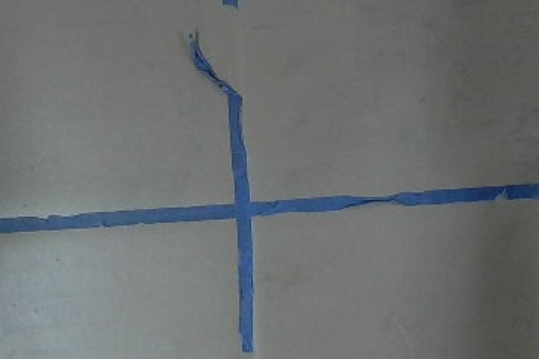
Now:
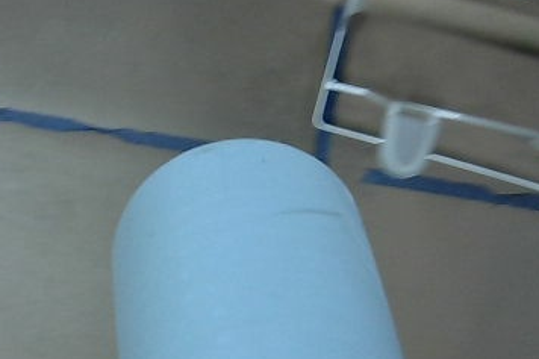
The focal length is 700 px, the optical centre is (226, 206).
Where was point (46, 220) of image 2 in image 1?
[332, 301]
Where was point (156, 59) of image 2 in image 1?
[427, 124]
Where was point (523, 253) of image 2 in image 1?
out of view
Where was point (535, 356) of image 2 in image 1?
out of view
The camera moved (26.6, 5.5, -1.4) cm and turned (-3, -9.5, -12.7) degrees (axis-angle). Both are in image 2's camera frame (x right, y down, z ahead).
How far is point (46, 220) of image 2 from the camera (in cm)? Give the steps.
In image 1: (332, 301)
Lens distortion: small
Corrected for the turn = (332, 301) rotated by (3, 9.5, 12.7) degrees = (432, 302)
Parallax in x = 432 - 46 = 386 px
Pixels from centre = 432 - 226 = 206 px
Depth = (focal length * move right - pixels from centre * move ahead) / parallax = (700 * 26.6 - 206 * (-1.4)) / 386 = (18620 - (-288.4)) / 386 = 18908.4 / 386 = 49.0 cm
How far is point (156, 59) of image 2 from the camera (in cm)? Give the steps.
In image 1: (427, 124)
Lens distortion: small
Corrected for the turn = (427, 124) rotated by (3, 9.5, 12.7) degrees = (580, 143)
Parallax in x = 580 - 156 = 424 px
Pixels from centre = 580 - 226 = 354 px
Depth = (focal length * move right - pixels from centre * move ahead) / parallax = (700 * 26.6 - 354 * (-1.4)) / 424 = (18620 - (-495.6)) / 424 = 19115.6 / 424 = 45.1 cm
